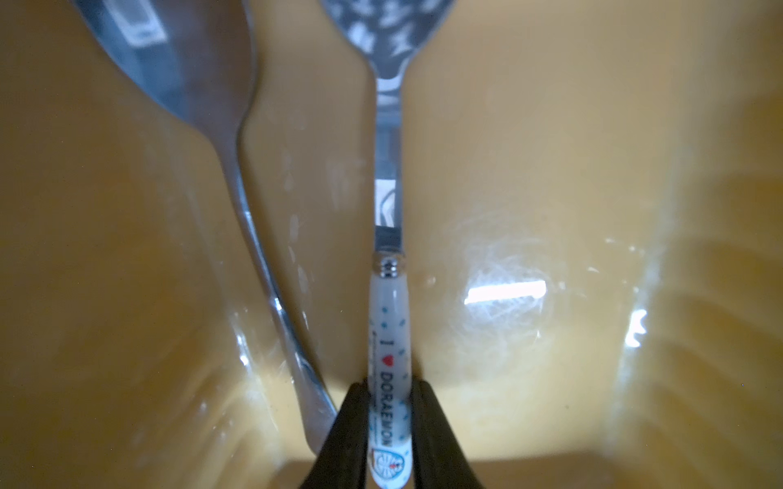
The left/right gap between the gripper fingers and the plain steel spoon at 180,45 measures 43 mm to the left.
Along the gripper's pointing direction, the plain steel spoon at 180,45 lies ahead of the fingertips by 6 mm.
